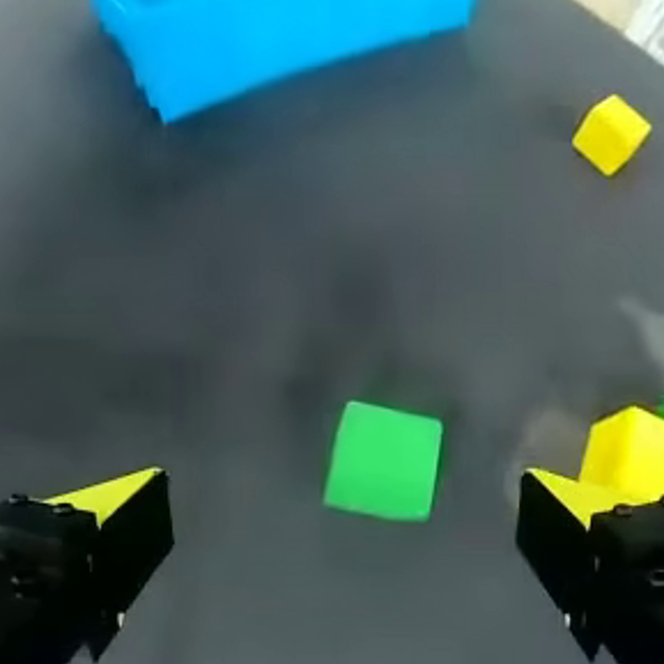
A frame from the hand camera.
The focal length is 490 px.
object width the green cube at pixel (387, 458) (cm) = 3.0
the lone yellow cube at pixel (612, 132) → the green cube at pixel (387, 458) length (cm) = 20.2
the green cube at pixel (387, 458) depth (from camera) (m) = 0.129
